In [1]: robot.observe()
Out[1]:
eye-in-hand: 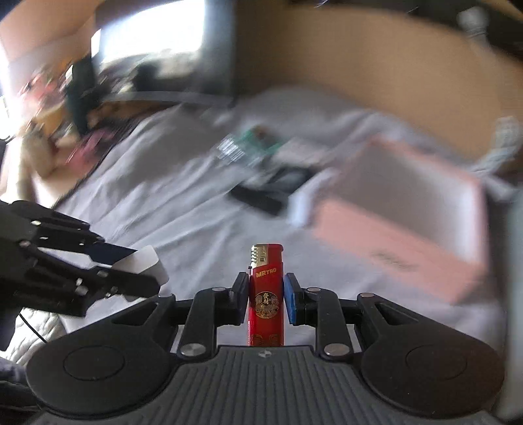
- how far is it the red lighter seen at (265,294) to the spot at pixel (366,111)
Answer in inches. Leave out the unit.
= 17.0
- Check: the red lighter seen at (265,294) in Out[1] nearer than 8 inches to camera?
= yes
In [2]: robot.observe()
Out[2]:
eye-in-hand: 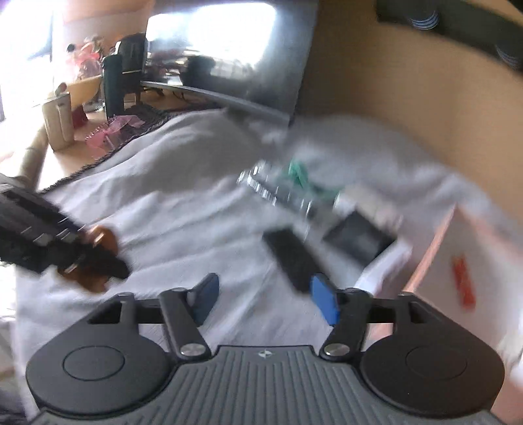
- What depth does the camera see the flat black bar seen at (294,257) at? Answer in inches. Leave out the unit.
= 9.7
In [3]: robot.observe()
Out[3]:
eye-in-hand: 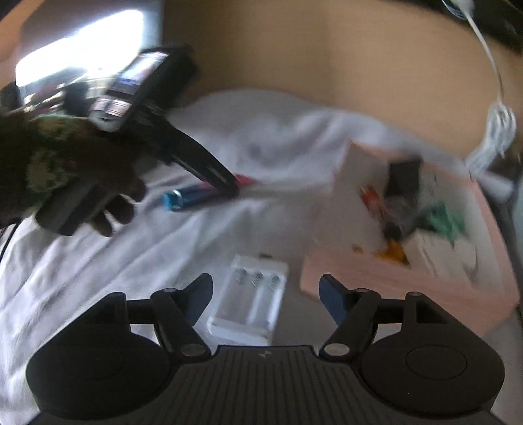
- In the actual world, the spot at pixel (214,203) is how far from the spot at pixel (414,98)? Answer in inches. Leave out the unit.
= 13.0
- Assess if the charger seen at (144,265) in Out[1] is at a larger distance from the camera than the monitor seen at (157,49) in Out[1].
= no
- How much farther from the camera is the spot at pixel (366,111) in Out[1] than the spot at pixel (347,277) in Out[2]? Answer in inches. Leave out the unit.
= 6.9
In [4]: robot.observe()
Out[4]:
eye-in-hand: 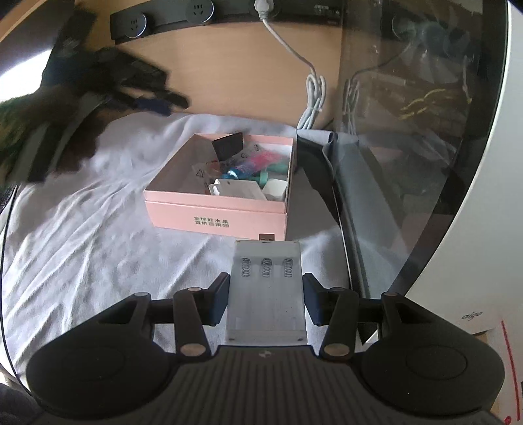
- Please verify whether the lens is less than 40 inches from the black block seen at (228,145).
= yes
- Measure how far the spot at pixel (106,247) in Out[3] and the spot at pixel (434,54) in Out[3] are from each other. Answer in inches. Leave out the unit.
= 19.7
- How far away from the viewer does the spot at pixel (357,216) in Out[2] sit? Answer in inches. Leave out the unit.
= 10.5
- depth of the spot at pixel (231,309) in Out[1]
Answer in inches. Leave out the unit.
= 3.5
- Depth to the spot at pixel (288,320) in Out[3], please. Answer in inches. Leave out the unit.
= 7.0
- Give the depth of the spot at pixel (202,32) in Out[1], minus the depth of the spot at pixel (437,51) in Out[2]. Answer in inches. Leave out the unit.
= 5.0
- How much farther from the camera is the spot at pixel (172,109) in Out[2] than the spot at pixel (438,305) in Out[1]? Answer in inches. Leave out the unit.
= 15.9
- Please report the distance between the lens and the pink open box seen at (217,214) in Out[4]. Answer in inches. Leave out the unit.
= 11.9
